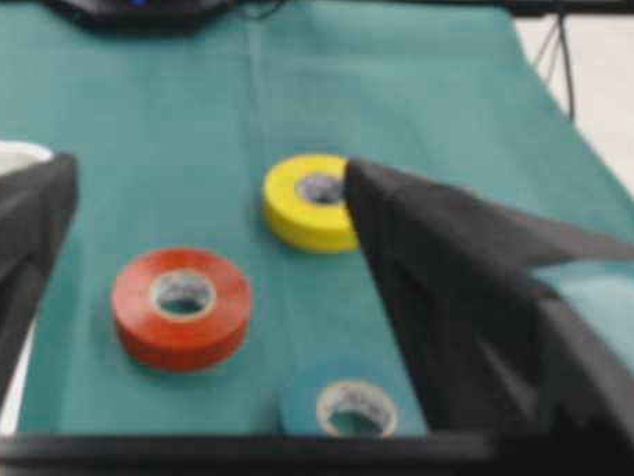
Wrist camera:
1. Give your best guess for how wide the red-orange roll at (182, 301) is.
71 millimetres.
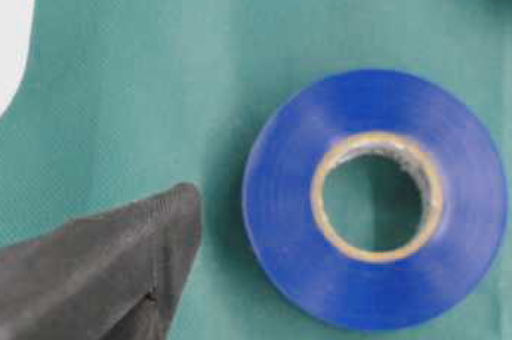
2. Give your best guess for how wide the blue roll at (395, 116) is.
73 millimetres.
